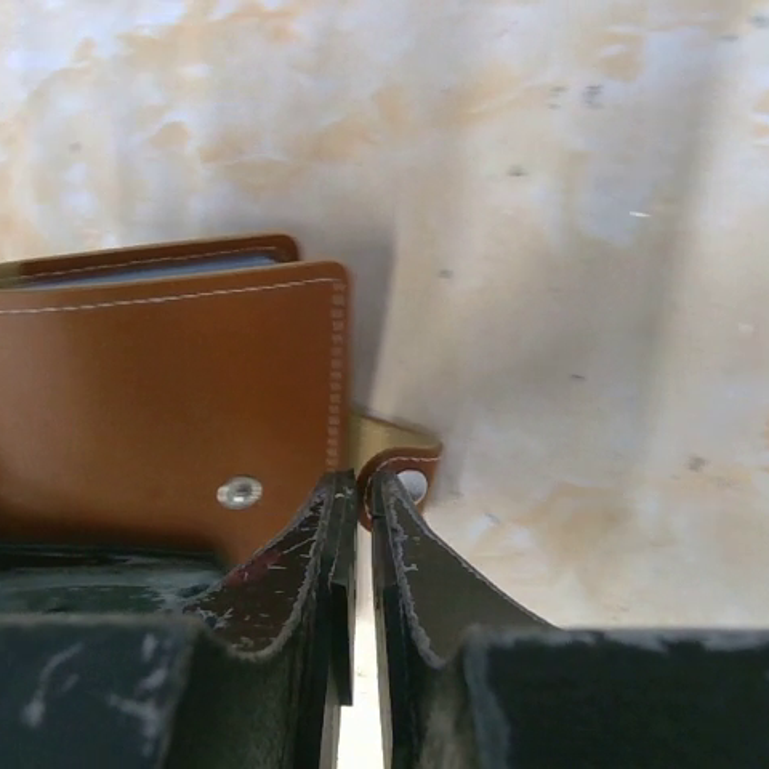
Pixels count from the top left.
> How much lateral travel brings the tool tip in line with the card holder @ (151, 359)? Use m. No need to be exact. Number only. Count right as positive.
-0.04
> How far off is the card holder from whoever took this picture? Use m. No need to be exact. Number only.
0.13
